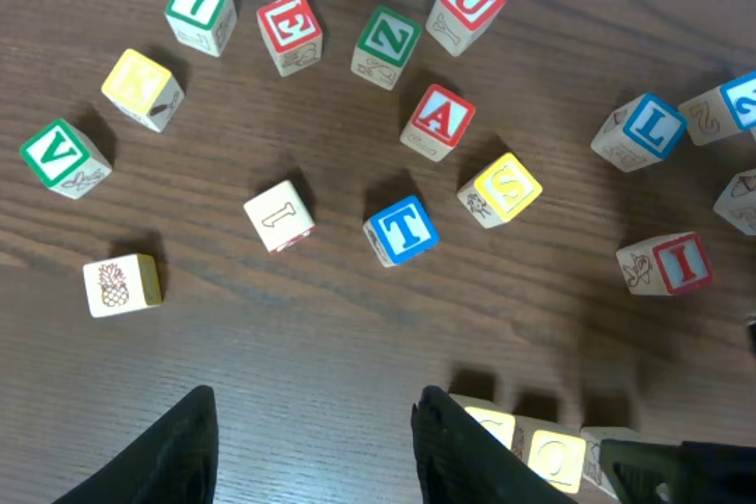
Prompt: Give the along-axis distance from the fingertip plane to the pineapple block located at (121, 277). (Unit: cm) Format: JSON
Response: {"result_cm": 14.5}

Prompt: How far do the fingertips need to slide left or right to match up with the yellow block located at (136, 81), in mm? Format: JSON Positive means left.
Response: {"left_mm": 99}

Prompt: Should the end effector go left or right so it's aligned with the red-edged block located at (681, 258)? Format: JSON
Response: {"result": "right"}

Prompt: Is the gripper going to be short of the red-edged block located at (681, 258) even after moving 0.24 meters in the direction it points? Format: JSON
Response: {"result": false}

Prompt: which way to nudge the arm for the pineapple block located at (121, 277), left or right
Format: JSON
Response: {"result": "left"}

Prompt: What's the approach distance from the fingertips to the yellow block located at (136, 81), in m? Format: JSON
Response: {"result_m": 0.202}

